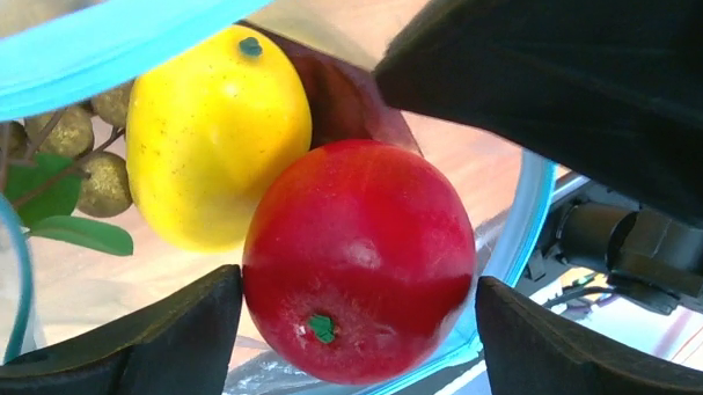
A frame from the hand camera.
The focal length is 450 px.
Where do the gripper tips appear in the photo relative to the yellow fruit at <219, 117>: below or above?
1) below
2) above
1
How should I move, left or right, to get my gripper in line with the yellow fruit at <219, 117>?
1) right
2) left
2
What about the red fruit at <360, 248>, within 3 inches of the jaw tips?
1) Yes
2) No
1
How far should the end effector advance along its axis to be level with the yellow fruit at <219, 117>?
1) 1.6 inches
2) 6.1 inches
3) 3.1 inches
1
